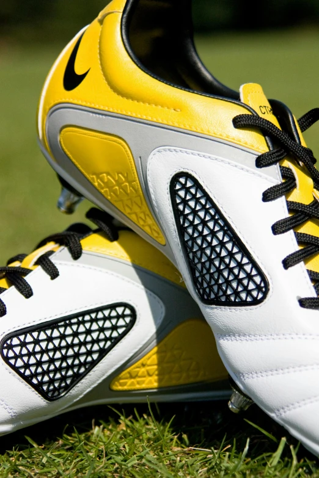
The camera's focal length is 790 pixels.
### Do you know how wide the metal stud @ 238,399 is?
1.0 centimetres

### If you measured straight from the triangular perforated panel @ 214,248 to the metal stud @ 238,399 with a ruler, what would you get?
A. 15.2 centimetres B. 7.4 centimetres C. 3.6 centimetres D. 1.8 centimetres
B

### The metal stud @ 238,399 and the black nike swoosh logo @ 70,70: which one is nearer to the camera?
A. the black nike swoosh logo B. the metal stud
B

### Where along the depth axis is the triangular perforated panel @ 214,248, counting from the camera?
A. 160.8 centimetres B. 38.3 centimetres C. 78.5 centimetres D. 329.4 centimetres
B

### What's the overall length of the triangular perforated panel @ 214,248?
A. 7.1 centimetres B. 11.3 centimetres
A

